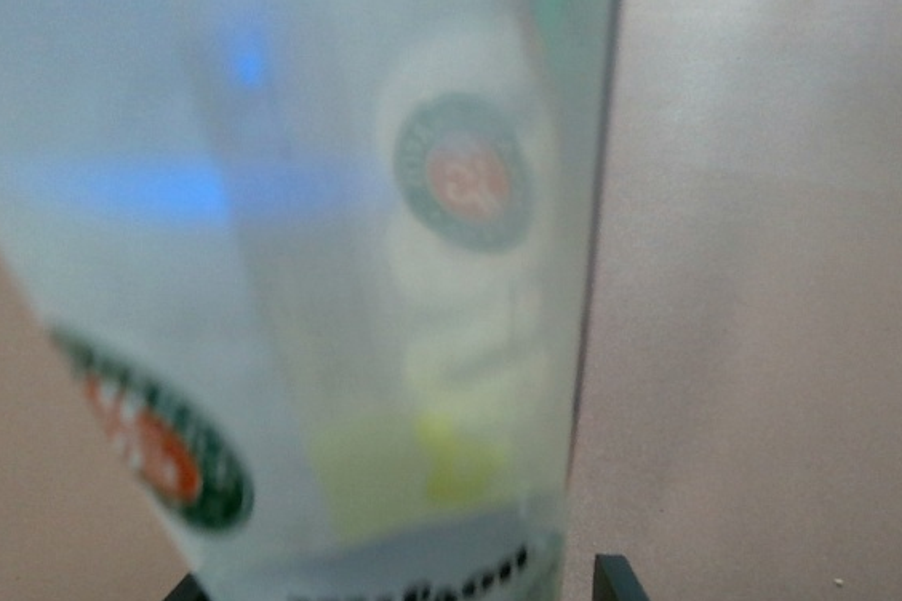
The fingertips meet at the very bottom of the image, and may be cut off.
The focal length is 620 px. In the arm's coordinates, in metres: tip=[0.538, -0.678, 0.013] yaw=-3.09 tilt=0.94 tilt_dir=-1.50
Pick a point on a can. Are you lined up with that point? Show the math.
Can: at (389, 371)
Spot straight below the gripper: (418, 595)
Gap right in the picture ≈ 0.005 m (measured parallel to the ground, though from here the point appears left of the landing spot)
Gap up in the picture ≈ -0.019 m (measured parallel to the ground, though from here the point appears above the landing spot)
Picture right, in the arm's axes = (cos(yaw), sin(yaw)) = (cos(-3.09), sin(-3.09)) = (-0.999, -0.052)
Picture up, in the arm's axes = (-sin(yaw), cos(yaw)) = (0.052, -0.999)
Move = gap right × picture right + gap up × picture up = 0.005 × (-0.999, -0.052) + (-0.019) × (0.052, -0.999) = (-0.006, 0.019) m
Goal = tip + move = (0.538, -0.678) + (-0.006, 0.019) = (0.532, -0.659) m
Length of the move = √((-0.006)² + 0.019²) = 0.01992 m
Lined up (within 0.02 m)? 0.01992 < 0.02, so yes
